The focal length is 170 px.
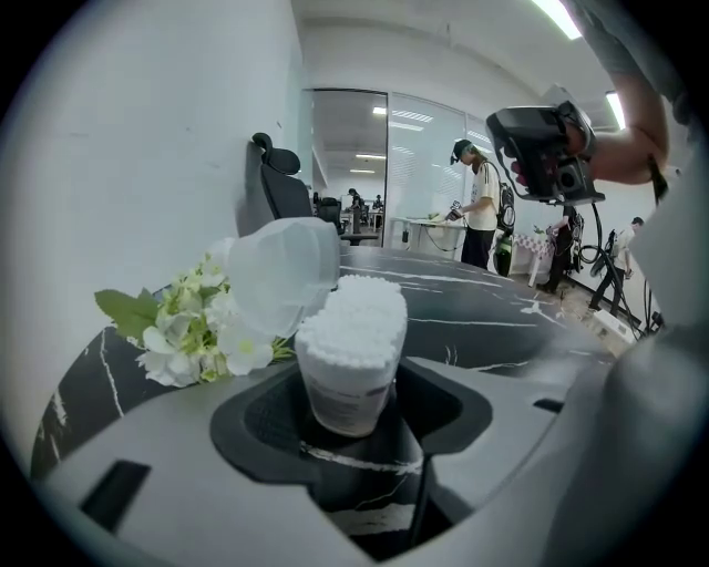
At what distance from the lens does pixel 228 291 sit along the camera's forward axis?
96 mm

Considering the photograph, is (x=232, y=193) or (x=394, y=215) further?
(x=394, y=215)

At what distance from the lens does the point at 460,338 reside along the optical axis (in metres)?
0.159

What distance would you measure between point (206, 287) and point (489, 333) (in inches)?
10.67

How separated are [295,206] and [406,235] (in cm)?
116.9

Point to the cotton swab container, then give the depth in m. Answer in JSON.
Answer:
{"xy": [352, 349], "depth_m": 0.057}

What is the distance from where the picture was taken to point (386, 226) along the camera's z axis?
2.032 meters

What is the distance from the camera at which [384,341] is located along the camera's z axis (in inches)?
2.38

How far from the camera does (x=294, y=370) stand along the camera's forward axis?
0.226 ft

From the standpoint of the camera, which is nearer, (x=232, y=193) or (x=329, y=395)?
(x=329, y=395)

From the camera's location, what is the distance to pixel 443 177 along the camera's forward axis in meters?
1.841

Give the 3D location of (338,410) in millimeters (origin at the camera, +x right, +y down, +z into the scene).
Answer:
(-7, 59, 66)

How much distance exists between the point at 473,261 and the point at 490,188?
0.671 metres

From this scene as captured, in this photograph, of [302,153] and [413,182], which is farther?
[413,182]

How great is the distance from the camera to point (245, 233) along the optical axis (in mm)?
602

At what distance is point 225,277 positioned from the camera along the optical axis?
95 mm

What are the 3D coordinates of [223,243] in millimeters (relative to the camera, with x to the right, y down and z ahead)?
(-110, -32, 119)

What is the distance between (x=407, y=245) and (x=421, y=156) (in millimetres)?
1241
